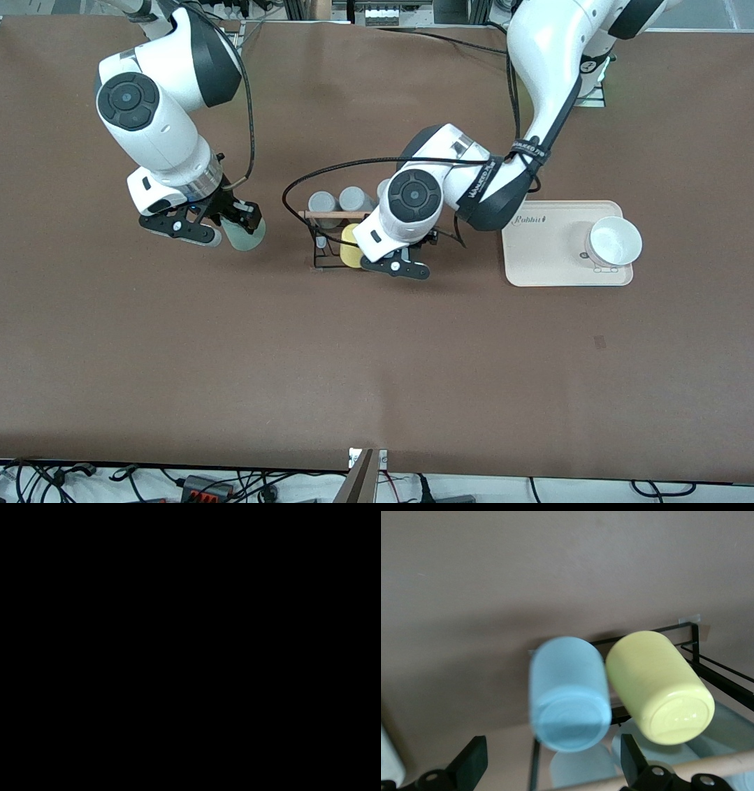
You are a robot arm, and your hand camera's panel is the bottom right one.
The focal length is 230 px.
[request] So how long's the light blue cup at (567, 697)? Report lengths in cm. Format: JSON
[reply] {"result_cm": 10.8}
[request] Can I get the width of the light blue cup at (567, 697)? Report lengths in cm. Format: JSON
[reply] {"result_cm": 6.7}
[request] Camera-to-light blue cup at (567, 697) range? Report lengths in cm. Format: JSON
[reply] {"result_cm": 17.1}
